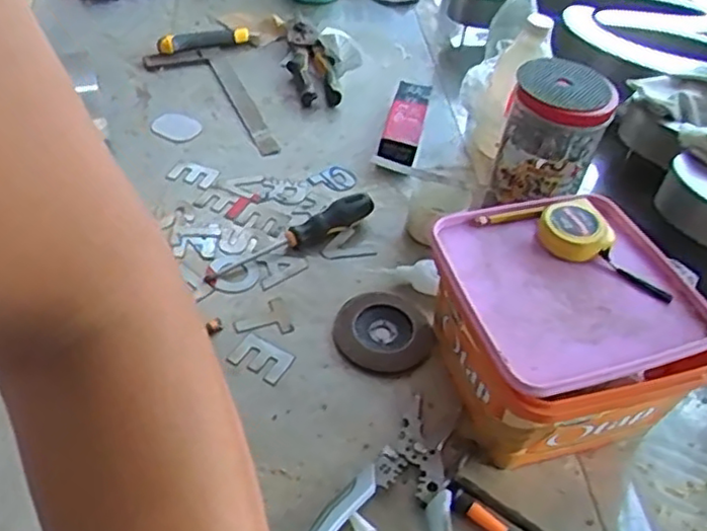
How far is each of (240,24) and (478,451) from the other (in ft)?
2.341

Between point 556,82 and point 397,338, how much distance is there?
12.53 inches

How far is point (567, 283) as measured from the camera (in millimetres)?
574

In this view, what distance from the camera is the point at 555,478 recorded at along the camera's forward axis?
0.594m

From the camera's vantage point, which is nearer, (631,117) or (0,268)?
(0,268)

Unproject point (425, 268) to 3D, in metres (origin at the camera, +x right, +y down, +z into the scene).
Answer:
(0.075, 0.003, 0.706)

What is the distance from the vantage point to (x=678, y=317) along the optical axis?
554 millimetres

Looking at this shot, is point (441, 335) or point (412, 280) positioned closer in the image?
point (441, 335)

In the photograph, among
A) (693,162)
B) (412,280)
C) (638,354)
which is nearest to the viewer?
(638,354)

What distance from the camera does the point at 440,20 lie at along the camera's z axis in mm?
1171

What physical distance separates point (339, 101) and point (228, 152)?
184 mm

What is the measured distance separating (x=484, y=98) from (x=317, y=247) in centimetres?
29.2

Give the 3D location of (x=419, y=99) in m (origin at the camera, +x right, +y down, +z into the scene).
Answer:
(0.089, -0.222, 0.915)

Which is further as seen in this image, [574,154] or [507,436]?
[574,154]

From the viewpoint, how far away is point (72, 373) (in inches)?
8.61

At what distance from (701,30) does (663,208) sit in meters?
0.466

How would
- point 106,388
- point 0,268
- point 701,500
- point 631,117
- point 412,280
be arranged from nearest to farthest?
point 0,268 < point 106,388 < point 701,500 < point 412,280 < point 631,117

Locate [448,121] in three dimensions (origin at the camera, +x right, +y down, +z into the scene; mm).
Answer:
(129, -197, 930)

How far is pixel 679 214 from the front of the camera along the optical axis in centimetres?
81.9

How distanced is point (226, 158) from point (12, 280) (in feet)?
2.184

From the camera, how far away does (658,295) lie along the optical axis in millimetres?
572

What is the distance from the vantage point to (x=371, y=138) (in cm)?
87.8

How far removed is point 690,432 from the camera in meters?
0.648
